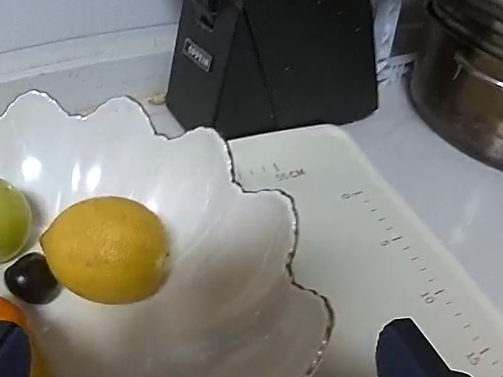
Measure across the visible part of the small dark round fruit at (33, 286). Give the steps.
True size ≈ 2.7 cm
Edges: (18, 258), (43, 304)
Apparent size = √((43 − 18)² + (304 − 258)²) = 52 px
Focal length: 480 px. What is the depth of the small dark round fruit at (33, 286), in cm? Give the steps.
Distance from the camera = focal length × true size ÷ apparent size = 480 × 2.7 ÷ 52 = 24.9 cm
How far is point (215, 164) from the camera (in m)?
0.25
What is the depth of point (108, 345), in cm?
22.8
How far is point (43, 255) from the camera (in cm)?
24.7
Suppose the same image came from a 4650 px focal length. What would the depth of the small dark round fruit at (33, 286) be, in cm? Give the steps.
Distance from the camera = focal length × true size ÷ apparent size = 4650 × 2.7 ÷ 52 = 241.4 cm
